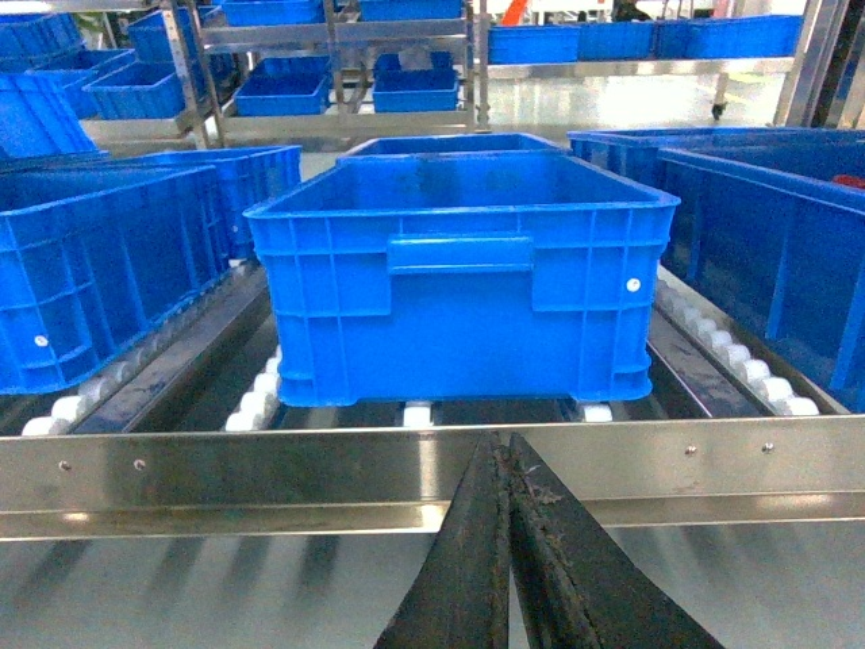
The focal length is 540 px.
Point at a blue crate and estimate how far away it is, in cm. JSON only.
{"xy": [491, 276], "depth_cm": 40.8}
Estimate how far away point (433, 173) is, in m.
0.779
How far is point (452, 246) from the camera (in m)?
0.380
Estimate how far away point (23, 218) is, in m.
0.435
